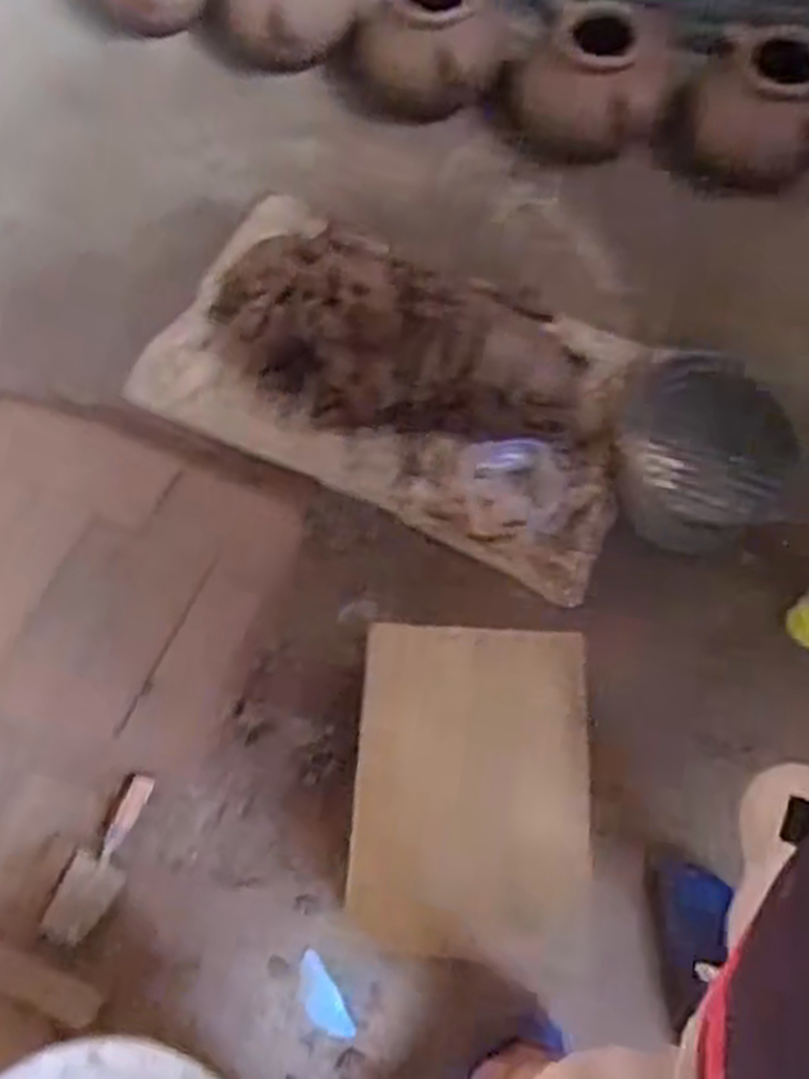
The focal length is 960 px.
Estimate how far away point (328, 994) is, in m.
1.312
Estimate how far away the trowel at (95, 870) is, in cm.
140.0
